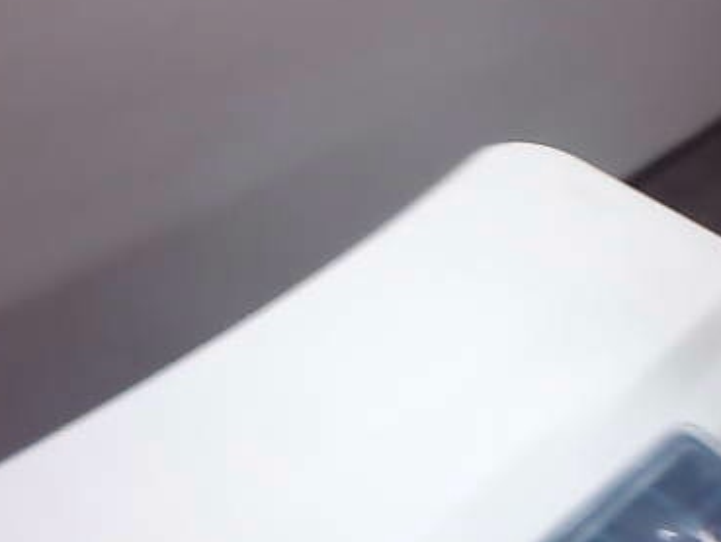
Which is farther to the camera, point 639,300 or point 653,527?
point 639,300

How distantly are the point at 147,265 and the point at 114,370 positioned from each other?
0.421 ft

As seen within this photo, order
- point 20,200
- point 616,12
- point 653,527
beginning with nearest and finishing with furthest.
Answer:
1. point 653,527
2. point 20,200
3. point 616,12

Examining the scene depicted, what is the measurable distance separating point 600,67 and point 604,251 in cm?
90.7

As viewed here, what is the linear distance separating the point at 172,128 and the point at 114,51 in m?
0.100

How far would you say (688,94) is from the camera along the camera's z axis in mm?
1694

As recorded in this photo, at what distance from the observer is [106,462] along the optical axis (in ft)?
1.234

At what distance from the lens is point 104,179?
787mm

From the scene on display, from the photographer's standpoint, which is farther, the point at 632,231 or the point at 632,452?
the point at 632,231

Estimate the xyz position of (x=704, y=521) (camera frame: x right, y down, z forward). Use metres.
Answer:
(0.135, 0.099, 0.336)

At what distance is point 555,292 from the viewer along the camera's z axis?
0.494 meters

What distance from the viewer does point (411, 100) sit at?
1.068 meters

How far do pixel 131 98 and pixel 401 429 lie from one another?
465 millimetres

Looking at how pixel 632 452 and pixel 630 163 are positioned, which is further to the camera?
pixel 630 163

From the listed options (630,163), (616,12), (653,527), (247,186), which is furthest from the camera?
(630,163)

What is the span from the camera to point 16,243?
2.482 feet

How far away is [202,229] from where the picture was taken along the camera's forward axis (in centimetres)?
91.7

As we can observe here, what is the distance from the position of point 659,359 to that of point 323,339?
0.178 meters

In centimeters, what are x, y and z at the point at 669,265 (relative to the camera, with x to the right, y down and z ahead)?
(18.8, -0.4, 52.6)

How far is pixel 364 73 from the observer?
3.197ft

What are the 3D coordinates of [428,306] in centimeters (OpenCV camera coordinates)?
(3.7, 1.9, 47.3)

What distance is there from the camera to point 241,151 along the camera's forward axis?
0.897m

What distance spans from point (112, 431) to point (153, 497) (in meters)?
0.041
